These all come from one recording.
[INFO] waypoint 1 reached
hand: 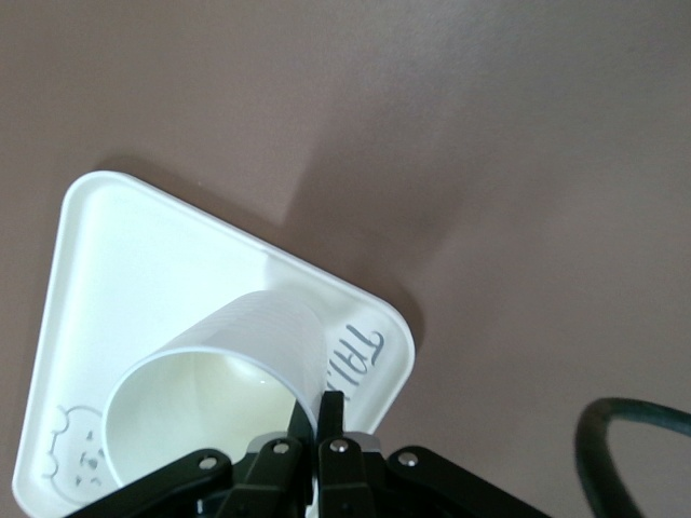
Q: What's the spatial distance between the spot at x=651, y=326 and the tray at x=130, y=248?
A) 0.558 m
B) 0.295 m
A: B
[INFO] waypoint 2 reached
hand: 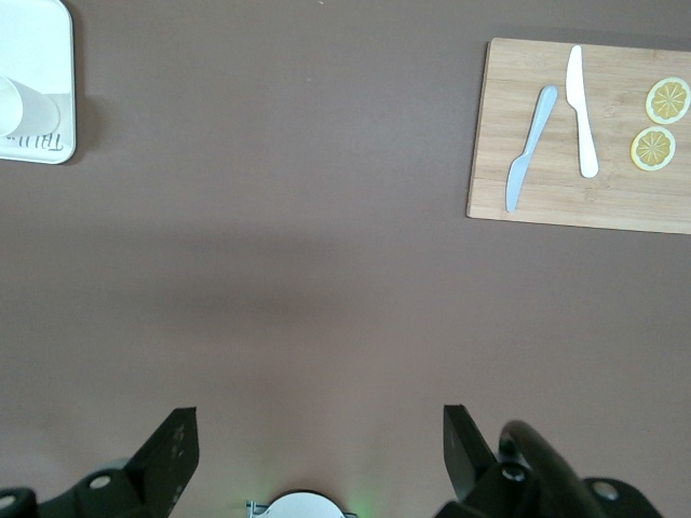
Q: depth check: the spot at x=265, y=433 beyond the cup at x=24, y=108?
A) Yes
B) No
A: A
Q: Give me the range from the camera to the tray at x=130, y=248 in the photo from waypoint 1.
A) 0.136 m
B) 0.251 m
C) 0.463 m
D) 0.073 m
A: B
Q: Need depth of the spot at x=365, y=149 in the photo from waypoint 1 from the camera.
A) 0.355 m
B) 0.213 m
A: B
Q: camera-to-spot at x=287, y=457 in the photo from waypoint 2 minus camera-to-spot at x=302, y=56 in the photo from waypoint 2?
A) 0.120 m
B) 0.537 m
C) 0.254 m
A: A
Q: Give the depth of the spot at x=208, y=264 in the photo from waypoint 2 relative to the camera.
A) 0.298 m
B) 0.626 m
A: B
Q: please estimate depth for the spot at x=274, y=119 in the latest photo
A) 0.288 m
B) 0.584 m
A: B
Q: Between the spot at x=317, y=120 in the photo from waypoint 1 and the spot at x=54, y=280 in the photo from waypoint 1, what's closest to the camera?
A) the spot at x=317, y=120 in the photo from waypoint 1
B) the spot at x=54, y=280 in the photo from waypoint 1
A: A
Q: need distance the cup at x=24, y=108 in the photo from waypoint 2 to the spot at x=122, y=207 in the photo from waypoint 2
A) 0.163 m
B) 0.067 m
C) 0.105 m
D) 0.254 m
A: A
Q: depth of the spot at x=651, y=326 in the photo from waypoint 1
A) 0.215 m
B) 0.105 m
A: A
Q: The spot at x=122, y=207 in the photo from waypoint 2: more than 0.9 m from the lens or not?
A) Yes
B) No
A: B
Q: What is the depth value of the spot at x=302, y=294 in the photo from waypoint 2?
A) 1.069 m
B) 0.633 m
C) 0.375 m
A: B
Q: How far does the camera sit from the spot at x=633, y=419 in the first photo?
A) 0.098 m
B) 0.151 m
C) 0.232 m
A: C
